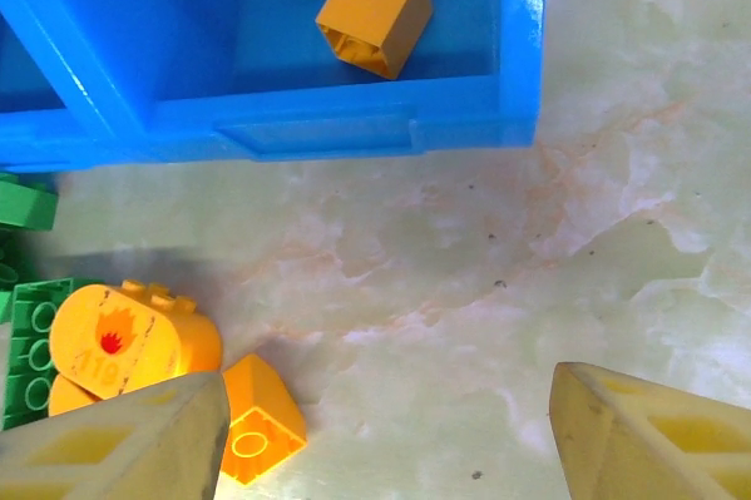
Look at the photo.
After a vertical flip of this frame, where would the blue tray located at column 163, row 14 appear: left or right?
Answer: left
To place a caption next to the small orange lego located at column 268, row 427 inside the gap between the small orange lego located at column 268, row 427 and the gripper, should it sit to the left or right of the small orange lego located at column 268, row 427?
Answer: right
